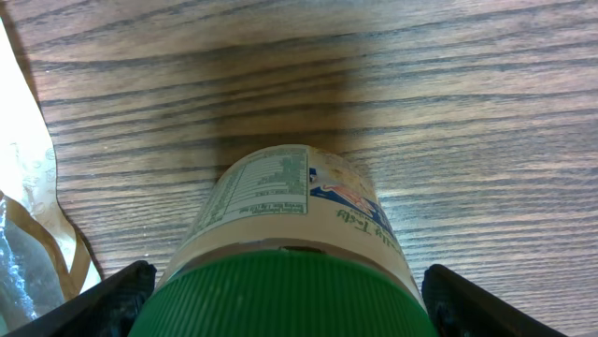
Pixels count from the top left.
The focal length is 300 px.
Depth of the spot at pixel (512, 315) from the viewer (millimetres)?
63mm
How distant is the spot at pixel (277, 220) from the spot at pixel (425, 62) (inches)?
2.8in
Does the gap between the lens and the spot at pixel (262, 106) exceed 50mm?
Yes
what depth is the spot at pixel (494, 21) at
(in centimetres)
9.5cm
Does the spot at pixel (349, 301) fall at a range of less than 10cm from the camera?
Yes
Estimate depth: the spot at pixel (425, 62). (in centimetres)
10.0cm
